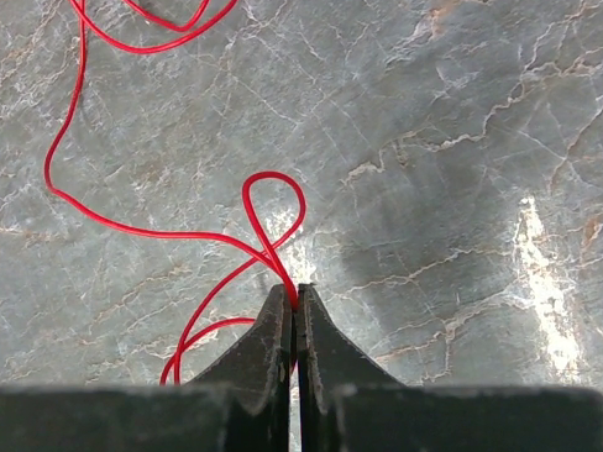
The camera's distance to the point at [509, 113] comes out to six inches.
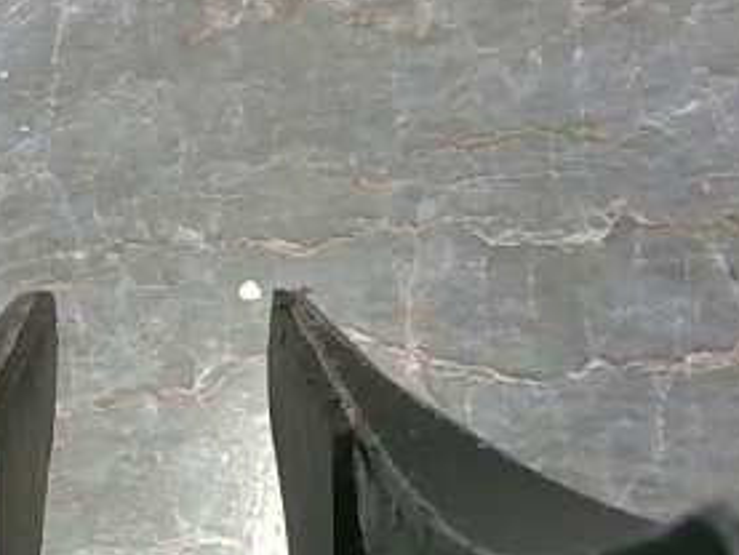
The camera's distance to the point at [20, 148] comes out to fourteen inches.
